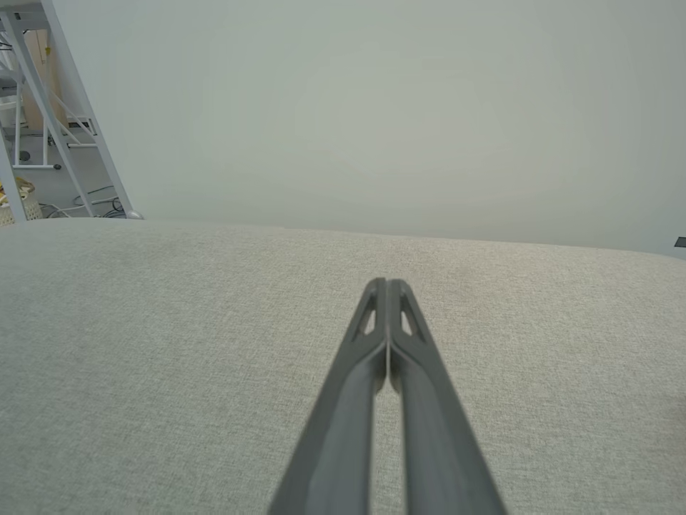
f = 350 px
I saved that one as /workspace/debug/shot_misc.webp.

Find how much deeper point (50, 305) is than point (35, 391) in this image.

roughly 87 millimetres

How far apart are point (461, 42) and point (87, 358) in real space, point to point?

roughly 573 millimetres

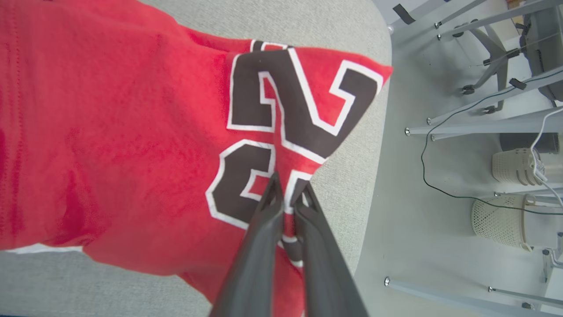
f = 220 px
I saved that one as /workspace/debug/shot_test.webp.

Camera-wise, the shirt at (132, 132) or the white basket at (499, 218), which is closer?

the shirt

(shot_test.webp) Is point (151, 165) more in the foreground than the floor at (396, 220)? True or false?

true

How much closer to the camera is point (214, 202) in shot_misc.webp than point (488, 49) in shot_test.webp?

542 millimetres

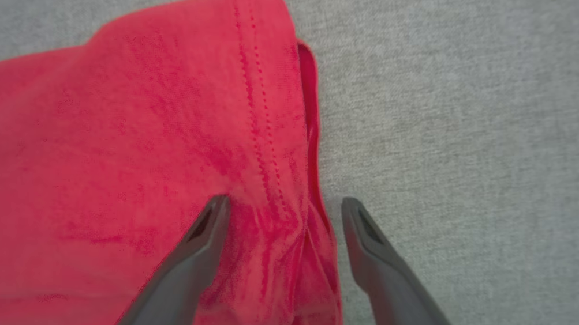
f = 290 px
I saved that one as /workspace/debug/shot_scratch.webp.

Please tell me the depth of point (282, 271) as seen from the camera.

roughly 98 millimetres

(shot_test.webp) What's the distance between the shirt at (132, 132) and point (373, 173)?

roughly 291 millimetres

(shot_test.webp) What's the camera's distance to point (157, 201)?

roughly 114 millimetres

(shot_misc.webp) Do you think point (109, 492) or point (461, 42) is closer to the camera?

point (109, 492)

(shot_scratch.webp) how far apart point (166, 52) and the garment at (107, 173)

roughly 53 millimetres

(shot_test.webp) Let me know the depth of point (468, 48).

roughly 1516 millimetres

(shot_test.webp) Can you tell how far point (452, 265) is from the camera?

roughly 1147 millimetres

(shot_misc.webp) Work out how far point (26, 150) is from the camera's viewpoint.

roughly 2433 millimetres

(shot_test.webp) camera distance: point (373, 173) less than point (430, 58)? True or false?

true

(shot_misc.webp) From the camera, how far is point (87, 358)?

roughly 298 millimetres

